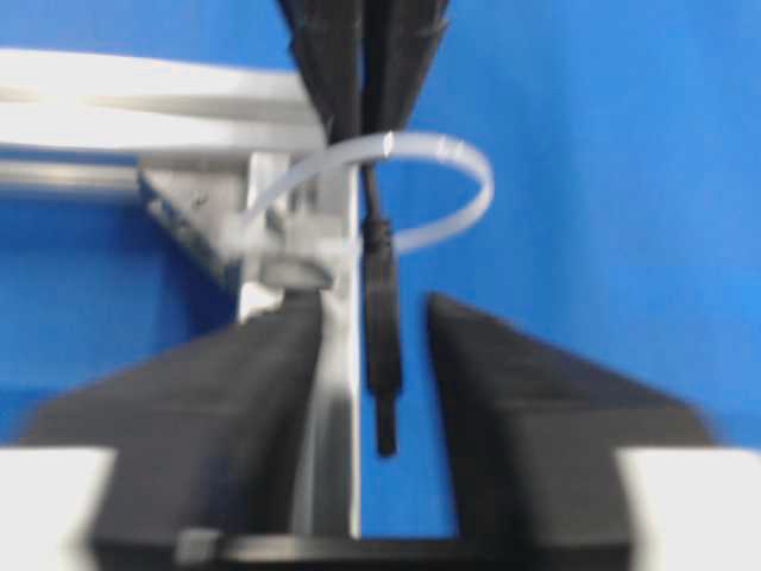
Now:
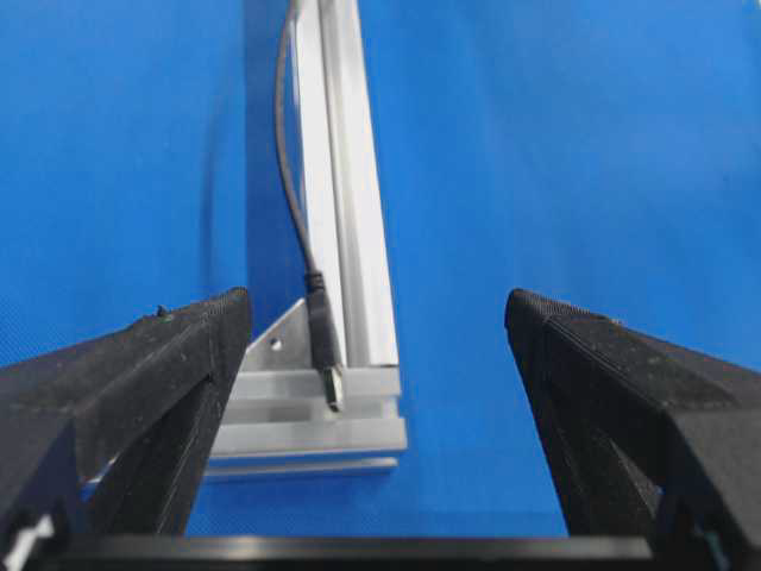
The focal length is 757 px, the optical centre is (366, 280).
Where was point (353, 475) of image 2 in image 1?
out of view
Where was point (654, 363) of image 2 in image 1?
on the gripper
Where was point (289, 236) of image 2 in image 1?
out of view
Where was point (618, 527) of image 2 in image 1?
on the gripper
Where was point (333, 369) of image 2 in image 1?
out of view
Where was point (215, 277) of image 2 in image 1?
out of view
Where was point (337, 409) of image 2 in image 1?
out of view
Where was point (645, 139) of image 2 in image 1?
out of view
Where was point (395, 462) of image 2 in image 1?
out of view
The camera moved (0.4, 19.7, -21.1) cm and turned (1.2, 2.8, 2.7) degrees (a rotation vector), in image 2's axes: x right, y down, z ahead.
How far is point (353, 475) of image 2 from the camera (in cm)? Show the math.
In image 1: out of view, so can't triangulate
Estimated depth ≈ 27.7 cm
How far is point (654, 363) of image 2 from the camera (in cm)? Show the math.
In image 1: it moves with the camera, so can't triangulate
Estimated depth ≈ 10.0 cm
